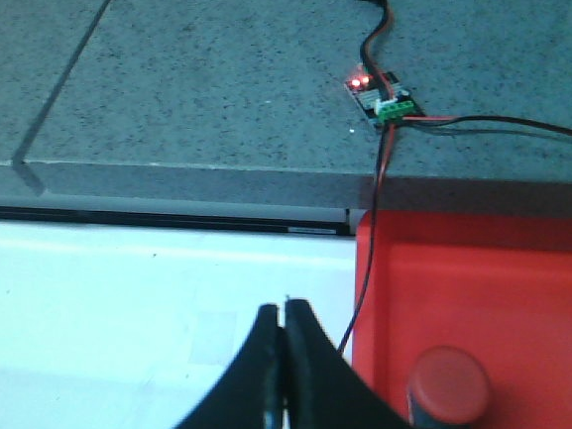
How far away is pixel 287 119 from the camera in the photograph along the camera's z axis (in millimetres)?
332

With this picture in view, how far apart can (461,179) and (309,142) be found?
3.78 inches

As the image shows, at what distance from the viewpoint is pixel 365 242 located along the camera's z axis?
348mm

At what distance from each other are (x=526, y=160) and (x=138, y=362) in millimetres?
287

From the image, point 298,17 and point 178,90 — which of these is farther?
point 298,17

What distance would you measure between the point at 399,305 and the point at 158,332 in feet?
0.57

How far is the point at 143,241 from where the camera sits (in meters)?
0.41

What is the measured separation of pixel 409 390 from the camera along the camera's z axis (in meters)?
0.26

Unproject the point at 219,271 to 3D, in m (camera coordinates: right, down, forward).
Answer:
(-0.052, 0.045, 0.382)

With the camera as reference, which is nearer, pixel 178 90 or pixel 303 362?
pixel 303 362

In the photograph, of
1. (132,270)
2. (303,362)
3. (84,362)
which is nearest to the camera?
(303,362)

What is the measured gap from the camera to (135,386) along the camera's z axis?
33.8 centimetres

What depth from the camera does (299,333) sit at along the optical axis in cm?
9.5

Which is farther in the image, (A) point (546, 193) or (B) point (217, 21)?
(B) point (217, 21)

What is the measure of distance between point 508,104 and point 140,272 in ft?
0.96

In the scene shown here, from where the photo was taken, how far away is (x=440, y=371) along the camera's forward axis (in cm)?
25.2

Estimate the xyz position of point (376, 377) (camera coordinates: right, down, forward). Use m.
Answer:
(0.055, 0.100, 0.303)

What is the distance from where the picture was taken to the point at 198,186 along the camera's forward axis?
33.4cm

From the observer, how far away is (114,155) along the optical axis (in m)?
0.33

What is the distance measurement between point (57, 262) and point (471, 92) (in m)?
0.34

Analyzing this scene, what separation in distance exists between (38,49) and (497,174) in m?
0.37

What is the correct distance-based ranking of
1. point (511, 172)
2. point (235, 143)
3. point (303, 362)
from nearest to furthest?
1. point (303, 362)
2. point (511, 172)
3. point (235, 143)

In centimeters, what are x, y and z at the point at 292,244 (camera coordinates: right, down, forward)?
(0.6, 2.4, 38.9)
